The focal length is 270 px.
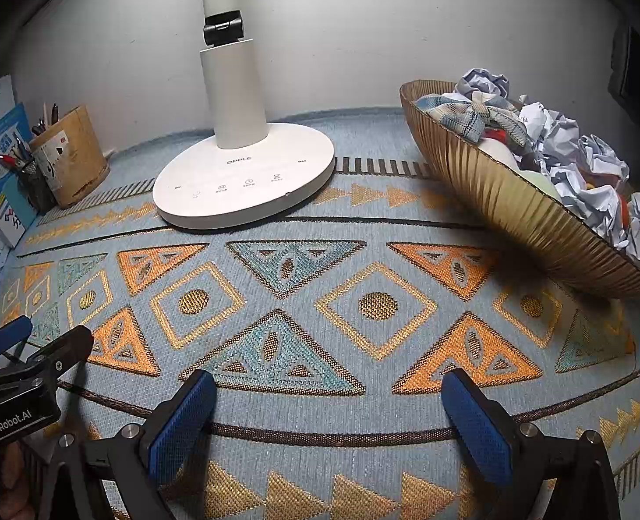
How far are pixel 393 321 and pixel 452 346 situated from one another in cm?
3.2

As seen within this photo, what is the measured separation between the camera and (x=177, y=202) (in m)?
0.173

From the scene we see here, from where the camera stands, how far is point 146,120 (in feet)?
0.867

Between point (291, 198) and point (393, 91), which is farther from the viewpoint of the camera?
point (393, 91)

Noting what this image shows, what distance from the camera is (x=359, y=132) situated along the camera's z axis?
26.7 cm

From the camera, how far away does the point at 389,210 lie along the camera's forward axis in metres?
0.179

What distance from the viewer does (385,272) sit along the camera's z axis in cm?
14.4

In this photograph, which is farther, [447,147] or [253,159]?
[253,159]

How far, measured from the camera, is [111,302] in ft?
0.454

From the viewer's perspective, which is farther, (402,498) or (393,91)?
(393,91)

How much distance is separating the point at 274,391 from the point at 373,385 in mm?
43

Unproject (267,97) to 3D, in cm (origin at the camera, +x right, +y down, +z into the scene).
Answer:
(-5.8, -18.3, 25.7)

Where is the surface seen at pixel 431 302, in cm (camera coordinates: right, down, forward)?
(5.8, 2.1, 13.0)

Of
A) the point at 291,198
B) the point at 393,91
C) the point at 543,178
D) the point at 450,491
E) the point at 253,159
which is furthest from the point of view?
the point at 393,91

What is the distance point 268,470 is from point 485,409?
85 millimetres

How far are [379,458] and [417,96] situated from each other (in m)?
0.247

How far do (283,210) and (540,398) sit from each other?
0.195 meters

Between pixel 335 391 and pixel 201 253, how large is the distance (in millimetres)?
117

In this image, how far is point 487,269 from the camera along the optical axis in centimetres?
14.4

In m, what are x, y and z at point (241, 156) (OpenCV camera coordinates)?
(-0.066, -0.089, 0.210)

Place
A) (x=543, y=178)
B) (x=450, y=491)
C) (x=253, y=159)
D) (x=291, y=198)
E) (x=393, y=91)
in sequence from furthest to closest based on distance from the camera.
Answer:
(x=393, y=91), (x=253, y=159), (x=291, y=198), (x=543, y=178), (x=450, y=491)

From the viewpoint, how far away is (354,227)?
0.169m

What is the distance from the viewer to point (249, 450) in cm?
8.7
